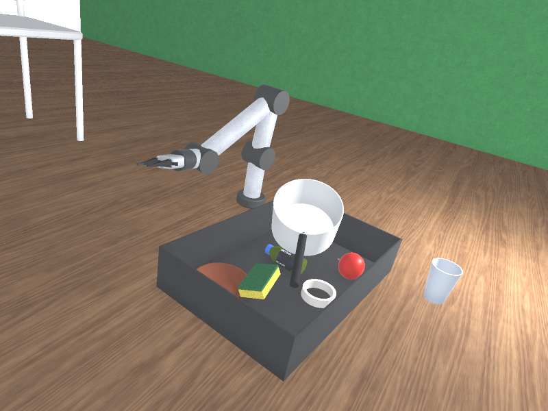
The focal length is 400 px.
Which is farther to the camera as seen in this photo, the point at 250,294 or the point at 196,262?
the point at 196,262

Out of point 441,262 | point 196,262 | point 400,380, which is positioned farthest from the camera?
point 441,262

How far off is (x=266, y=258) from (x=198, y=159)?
15.26 inches

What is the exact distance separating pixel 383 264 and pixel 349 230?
203 mm

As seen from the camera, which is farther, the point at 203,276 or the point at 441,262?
the point at 441,262

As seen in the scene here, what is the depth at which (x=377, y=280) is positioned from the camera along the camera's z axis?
1.166m

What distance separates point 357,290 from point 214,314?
1.199 feet

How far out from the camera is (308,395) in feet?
2.590

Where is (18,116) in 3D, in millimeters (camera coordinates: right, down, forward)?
(-1254, -439, 1954)

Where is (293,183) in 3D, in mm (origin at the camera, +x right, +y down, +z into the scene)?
(58, -66, 1180)

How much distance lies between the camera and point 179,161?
118.9cm

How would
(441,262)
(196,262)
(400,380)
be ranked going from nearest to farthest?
(400,380), (196,262), (441,262)

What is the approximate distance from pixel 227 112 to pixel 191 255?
1905 millimetres

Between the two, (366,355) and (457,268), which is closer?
(366,355)

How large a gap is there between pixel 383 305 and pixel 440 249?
49.7cm

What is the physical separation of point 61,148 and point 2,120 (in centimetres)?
42.8

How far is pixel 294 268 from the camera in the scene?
3.174 feet

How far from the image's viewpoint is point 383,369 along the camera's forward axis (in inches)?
34.92

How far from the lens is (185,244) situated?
102.1cm

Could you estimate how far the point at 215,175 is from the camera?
5.646 feet

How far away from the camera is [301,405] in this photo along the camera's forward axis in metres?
0.767

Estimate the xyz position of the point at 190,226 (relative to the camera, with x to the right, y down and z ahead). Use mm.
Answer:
(-272, 68, 1298)

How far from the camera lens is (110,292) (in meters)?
0.953
